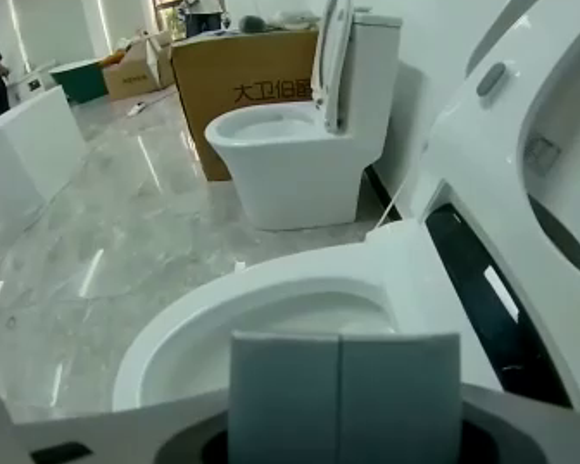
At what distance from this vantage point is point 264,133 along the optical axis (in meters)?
0.978

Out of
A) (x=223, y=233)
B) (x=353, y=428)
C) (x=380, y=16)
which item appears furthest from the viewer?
(x=223, y=233)

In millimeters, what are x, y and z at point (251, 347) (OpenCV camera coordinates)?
(-12, 33, 72)

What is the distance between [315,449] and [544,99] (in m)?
0.281

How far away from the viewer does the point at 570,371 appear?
0.104 meters

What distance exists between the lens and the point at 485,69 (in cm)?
18.7

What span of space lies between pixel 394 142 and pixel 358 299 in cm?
69.1

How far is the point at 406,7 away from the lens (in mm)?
614

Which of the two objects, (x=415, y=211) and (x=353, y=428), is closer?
(x=353, y=428)

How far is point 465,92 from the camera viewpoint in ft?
0.697

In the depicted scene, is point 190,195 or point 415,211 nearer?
point 415,211

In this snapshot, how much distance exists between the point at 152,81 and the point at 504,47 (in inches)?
152.29

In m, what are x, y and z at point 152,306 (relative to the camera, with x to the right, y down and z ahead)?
(-0.470, 0.242, 0.846)

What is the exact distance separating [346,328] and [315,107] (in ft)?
2.678

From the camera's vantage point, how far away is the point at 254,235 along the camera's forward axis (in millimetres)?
1032

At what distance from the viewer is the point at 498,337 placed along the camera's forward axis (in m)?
0.174

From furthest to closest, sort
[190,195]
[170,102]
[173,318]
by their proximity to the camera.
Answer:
[170,102], [190,195], [173,318]

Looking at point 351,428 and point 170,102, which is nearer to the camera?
point 351,428

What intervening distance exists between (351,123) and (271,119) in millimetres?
409

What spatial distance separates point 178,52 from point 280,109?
1.530ft

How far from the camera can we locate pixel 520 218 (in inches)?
5.97

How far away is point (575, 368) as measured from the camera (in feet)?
0.310

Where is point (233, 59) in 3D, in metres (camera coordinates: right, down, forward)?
(-0.244, -0.674, 0.945)
